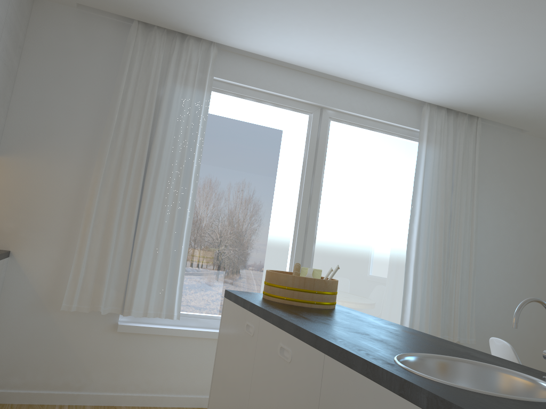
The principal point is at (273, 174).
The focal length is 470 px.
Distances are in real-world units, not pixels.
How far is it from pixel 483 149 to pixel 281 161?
2.09 m

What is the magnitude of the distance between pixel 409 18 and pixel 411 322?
2.50m

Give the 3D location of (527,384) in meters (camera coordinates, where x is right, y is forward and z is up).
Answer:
(0.68, 1.27, -0.57)

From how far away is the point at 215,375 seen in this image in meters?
2.43

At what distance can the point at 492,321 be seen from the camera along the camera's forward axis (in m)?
4.43

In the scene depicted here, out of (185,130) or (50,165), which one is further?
(185,130)

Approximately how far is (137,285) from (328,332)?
1994 millimetres

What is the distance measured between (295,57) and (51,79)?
1.80m

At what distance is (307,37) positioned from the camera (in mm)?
3340

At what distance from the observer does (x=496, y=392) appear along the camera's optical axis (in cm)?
133

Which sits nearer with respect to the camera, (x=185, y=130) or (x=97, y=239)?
(x=97, y=239)

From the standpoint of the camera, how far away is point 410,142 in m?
4.42

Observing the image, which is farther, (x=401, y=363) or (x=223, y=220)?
(x=223, y=220)

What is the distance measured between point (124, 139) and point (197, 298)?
4.29 feet

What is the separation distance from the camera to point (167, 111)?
350cm

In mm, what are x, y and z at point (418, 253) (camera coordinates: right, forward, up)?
(1289, 4172, -695)

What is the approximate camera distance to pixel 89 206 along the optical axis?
3236 millimetres

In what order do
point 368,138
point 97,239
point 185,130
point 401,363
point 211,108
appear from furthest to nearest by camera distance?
point 368,138, point 211,108, point 185,130, point 97,239, point 401,363

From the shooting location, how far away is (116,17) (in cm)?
349

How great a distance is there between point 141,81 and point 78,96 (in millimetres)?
445

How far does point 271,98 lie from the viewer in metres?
3.93

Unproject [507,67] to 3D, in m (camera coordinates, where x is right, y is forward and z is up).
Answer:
(1.68, 3.38, 0.77)

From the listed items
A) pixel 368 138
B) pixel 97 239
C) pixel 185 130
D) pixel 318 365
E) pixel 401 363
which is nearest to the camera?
pixel 401 363
